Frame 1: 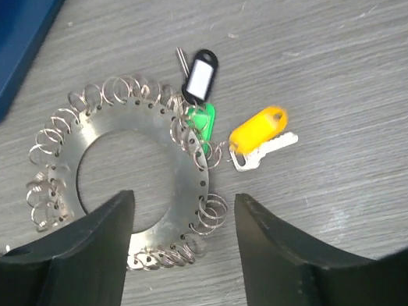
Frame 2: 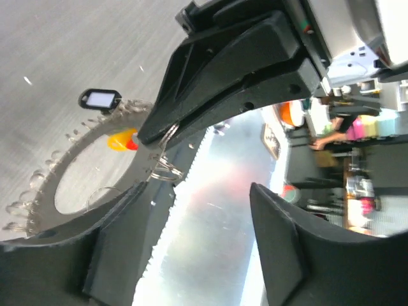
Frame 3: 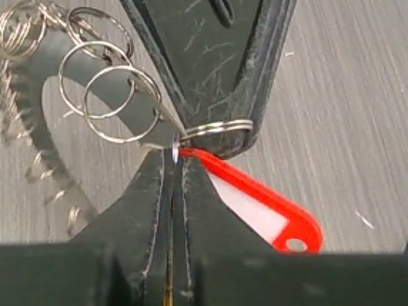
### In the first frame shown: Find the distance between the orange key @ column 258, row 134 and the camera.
Approximately 232 millimetres

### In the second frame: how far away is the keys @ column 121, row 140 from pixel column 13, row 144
Approximately 144 millimetres

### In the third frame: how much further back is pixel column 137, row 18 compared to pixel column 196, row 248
Approximately 64 millimetres

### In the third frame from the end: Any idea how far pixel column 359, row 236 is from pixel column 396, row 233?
Approximately 25 millimetres

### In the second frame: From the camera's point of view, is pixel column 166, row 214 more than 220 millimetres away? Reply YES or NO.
YES

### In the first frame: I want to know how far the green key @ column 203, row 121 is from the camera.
Approximately 241 millimetres

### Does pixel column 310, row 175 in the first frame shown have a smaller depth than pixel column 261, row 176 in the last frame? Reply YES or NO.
YES

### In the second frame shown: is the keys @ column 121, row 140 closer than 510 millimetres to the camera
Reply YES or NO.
YES

